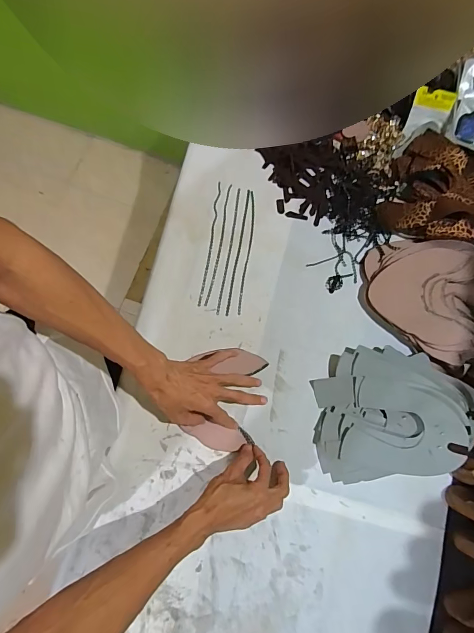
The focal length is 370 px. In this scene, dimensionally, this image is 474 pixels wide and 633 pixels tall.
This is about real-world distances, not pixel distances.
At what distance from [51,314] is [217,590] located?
0.488 meters

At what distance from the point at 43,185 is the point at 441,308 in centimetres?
150.5

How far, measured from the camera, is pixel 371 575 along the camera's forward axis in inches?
22.27

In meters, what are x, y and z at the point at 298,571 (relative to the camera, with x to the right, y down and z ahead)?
(0.098, 0.404, 0.568)

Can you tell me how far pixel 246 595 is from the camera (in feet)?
1.832

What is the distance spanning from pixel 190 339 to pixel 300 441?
251 millimetres

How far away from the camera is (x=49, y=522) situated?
332 millimetres

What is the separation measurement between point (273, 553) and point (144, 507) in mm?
219

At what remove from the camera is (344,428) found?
577 millimetres

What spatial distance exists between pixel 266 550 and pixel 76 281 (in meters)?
0.498

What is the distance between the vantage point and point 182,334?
2.084ft

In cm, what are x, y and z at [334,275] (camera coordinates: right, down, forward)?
(17.7, -7.3, 66.3)

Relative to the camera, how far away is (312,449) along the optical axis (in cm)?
60.1

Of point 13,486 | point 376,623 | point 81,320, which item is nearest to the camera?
point 13,486

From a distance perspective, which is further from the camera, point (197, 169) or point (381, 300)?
point (197, 169)

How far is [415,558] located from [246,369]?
1.322 ft

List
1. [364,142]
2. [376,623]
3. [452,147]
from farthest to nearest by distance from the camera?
1. [364,142]
2. [452,147]
3. [376,623]

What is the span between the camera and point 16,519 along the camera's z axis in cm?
27.5

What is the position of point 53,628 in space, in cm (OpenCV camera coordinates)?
(-16.8, 28.7, 33.1)

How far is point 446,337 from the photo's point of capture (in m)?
0.605

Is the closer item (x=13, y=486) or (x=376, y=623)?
(x=13, y=486)

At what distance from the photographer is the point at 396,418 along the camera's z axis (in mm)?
566

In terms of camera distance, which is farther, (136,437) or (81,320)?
(136,437)
